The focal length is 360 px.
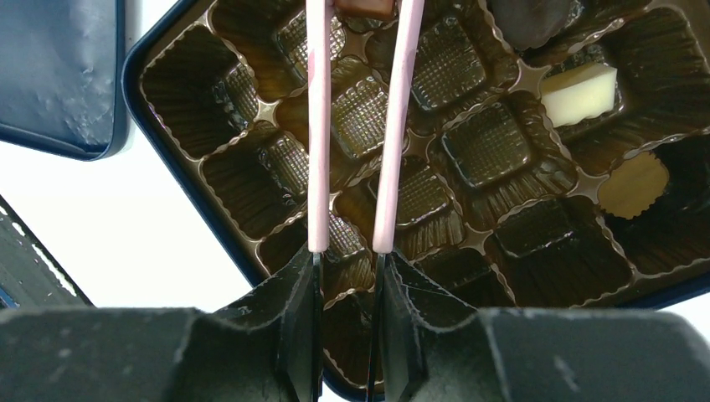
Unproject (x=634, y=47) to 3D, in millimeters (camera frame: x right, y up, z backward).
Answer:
(101, 56, -129)

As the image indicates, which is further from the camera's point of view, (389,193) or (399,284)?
(389,193)

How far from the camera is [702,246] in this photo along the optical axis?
129mm

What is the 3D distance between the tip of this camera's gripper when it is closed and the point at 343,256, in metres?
0.049

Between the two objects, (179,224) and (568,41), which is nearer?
(568,41)

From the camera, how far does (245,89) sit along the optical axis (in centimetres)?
18.5

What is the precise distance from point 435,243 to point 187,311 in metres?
0.138

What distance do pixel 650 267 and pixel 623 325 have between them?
0.430 ft

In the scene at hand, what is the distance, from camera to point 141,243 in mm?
241

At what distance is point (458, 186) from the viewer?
0.560ft

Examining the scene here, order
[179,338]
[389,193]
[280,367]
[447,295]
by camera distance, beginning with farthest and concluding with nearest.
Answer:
[389,193] > [447,295] > [280,367] > [179,338]

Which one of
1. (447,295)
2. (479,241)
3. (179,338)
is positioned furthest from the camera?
(479,241)

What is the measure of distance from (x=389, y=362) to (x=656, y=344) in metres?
0.071

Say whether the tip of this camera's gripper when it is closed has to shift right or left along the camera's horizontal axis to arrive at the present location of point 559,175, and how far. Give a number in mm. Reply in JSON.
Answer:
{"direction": "right", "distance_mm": 82}

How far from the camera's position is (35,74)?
0.709ft

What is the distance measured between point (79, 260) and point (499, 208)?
0.281 meters

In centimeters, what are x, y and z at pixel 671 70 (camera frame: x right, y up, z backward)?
(10.7, 4.4, -12.1)

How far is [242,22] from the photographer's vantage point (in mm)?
150

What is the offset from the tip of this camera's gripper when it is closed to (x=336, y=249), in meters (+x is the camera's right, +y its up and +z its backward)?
(-0.008, -0.009, -0.048)

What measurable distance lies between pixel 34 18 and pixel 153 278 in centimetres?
16.8

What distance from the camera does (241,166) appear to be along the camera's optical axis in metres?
0.174

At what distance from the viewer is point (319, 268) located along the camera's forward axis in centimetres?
11.5

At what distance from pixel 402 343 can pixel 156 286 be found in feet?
0.763

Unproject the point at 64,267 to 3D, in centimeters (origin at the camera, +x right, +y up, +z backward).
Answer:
(-21.1, -4.8, -26.2)

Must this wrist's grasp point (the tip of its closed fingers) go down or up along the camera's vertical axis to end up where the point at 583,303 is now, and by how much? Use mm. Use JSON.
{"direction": "down", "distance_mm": 22}

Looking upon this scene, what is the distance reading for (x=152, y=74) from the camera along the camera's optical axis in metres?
0.147

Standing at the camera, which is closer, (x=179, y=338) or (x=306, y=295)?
(x=179, y=338)
